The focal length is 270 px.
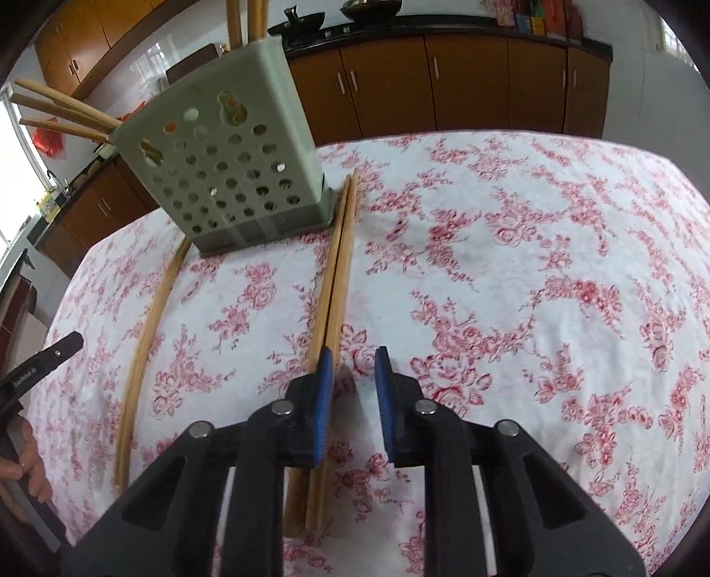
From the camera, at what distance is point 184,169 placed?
0.485ft

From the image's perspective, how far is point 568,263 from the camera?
5.46 inches

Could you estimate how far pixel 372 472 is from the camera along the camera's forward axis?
101 mm

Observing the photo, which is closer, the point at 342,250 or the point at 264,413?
the point at 264,413

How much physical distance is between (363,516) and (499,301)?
0.13 meters

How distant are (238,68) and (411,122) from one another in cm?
129.7

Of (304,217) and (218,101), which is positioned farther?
(304,217)

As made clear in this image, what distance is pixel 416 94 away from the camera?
1.01 metres

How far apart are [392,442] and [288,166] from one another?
0.16 m

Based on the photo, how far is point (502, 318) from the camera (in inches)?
5.13

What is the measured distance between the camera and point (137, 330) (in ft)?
0.62

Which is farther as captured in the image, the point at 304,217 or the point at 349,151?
the point at 349,151

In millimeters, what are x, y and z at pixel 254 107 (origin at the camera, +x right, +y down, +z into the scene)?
(-56, -103, 122)

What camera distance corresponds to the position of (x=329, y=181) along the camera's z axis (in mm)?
245

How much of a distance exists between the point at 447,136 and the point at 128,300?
39.9cm

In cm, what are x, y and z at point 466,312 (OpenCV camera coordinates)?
(6.0, 1.2, 13.8)

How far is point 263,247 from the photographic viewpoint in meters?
0.21

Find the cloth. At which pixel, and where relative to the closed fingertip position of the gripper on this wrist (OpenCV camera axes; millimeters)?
(531, 267), offset (110, -50, 15)
